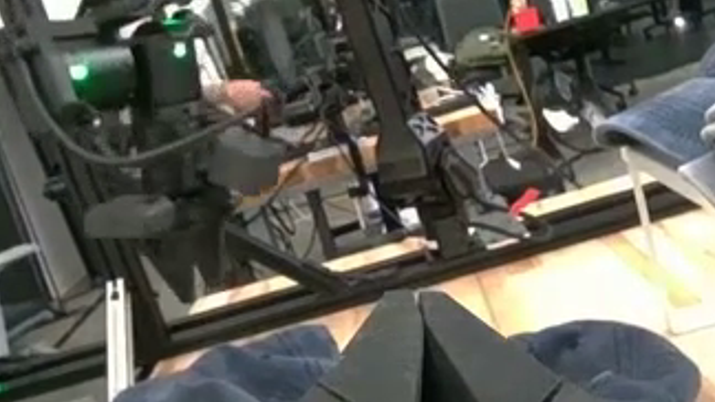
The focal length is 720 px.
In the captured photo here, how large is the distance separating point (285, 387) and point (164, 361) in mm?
292

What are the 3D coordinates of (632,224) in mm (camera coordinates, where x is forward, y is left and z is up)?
(786, -303, -25)

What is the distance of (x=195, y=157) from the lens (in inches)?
21.15

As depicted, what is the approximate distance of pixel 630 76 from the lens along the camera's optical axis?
435.1 centimetres

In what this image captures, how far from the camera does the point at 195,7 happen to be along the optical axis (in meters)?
0.541

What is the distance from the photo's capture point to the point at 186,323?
0.883 metres

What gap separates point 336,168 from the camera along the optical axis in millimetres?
1908

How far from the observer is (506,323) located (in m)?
0.652

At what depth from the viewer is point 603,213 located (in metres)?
0.810

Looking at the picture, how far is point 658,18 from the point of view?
4.277m

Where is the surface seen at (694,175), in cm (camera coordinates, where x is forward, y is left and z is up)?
(30.5, -14.4, 1.1)

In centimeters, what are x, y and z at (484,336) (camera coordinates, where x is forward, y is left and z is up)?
(8.8, -1.6, -1.7)

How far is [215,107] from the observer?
1.799ft
